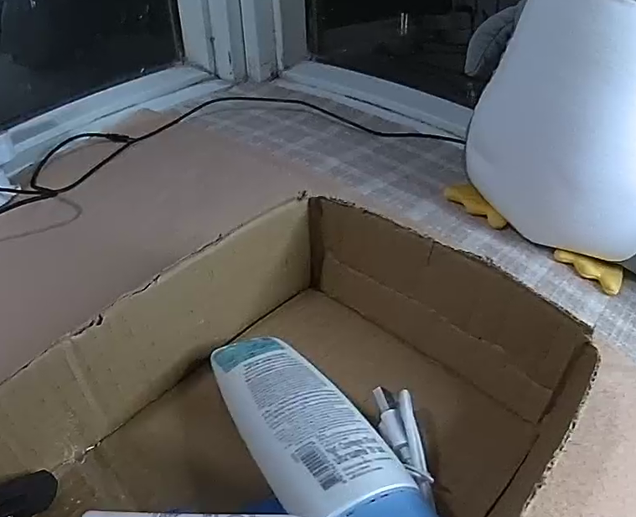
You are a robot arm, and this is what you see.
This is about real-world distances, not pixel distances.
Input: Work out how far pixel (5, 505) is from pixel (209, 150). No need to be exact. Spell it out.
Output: thirty-seven centimetres
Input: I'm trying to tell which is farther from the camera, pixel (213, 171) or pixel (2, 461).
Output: pixel (213, 171)
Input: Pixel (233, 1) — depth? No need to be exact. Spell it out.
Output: fifty-eight centimetres
